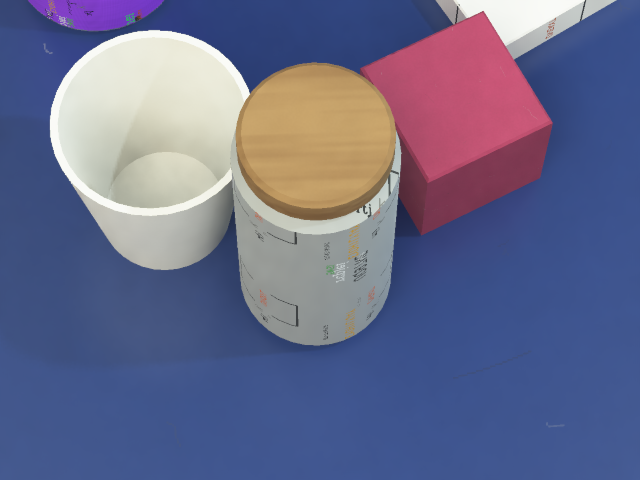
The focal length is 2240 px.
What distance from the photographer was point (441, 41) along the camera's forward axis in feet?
2.981

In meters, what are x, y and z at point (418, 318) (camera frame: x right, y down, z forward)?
(0.041, 0.032, 0.924)

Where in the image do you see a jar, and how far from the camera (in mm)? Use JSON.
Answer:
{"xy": [315, 202], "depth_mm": 786}

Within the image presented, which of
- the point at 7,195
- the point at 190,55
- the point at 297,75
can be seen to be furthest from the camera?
the point at 7,195

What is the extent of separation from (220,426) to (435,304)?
0.103m

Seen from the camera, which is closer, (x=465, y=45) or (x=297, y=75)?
(x=297, y=75)

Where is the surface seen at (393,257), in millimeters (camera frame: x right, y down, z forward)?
(31, 7, 934)

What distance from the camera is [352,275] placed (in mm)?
850

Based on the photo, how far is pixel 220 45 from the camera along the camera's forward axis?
38.24 inches

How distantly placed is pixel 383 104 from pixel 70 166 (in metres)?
0.136

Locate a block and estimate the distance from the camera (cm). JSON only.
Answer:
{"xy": [460, 121], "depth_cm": 89.5}

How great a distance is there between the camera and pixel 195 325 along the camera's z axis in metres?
0.923

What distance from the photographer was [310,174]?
0.789 m

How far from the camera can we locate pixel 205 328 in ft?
3.026

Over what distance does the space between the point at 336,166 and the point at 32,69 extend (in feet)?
0.735

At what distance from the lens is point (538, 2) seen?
956mm

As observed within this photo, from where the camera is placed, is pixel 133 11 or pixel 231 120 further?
pixel 133 11

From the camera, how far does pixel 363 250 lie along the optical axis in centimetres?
83.2

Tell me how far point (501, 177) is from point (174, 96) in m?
0.138
